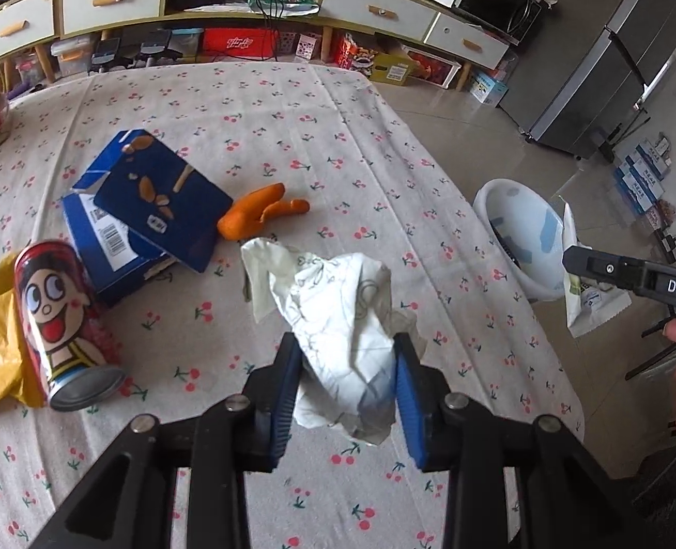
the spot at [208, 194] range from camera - 20.8 cm
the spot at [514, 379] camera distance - 22.2 cm
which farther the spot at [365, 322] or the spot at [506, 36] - The spot at [506, 36]
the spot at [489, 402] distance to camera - 20.4 cm
